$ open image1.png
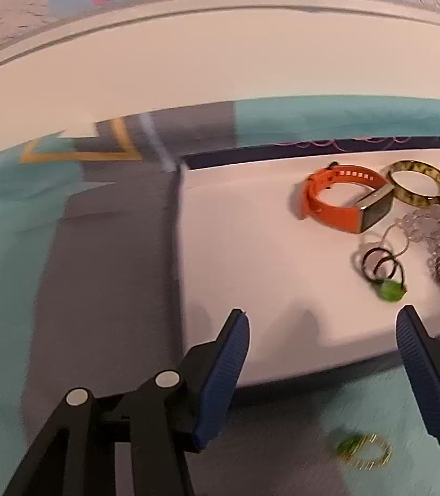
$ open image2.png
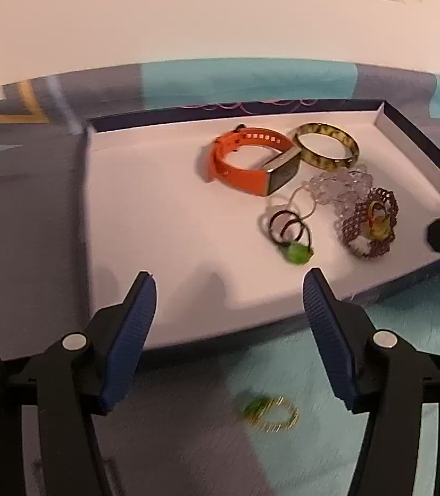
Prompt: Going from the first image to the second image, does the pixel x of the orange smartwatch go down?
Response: yes

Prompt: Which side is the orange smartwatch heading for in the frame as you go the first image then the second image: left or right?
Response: left

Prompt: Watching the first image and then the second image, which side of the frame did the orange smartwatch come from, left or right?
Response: right

